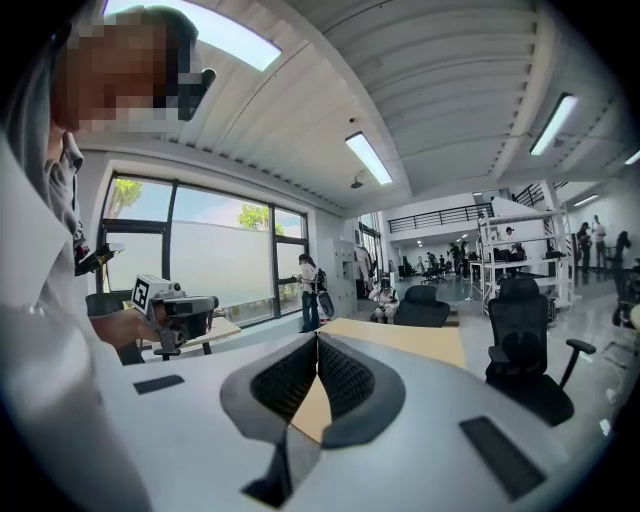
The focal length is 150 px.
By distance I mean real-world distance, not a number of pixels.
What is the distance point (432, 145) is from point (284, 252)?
3.164 meters

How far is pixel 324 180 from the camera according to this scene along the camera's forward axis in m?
2.691

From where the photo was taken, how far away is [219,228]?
6.862 feet

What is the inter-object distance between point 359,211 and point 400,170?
1832mm

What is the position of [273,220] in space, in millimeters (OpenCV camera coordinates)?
(-855, -750, 2805)

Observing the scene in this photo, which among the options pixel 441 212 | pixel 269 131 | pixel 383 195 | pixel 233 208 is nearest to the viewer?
pixel 269 131

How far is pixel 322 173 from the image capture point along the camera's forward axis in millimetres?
2451

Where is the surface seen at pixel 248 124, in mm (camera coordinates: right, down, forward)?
(-785, -1530, 1285)

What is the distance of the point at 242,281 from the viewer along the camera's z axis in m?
2.322

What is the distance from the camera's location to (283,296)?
2.914 metres

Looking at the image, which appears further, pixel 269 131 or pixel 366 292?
pixel 366 292

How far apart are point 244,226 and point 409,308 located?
262.1 cm

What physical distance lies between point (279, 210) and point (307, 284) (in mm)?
1636

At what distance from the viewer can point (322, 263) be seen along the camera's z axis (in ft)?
10.501

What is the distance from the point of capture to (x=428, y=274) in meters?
4.528

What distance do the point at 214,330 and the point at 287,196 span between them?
2468mm

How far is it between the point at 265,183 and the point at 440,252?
5.926 m

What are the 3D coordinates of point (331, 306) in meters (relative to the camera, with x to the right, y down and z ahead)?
(0.251, 0.867, 2.700)

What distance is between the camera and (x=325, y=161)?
2135mm

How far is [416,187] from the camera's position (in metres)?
2.873

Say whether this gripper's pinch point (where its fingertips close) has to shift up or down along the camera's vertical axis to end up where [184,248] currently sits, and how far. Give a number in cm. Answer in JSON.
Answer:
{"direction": "up", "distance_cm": 20.4}

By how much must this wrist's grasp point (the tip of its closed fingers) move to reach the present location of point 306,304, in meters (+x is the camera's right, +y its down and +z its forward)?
(-0.193, 0.747, 2.500)

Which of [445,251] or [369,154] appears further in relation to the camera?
[445,251]

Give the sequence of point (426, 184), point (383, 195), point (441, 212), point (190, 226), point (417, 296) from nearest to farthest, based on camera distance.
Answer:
point (417, 296)
point (190, 226)
point (426, 184)
point (383, 195)
point (441, 212)

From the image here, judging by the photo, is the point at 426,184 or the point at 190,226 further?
the point at 426,184

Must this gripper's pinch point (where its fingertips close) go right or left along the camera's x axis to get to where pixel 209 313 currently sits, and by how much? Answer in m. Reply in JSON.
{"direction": "left", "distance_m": 0.218}

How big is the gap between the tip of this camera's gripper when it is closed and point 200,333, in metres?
0.298
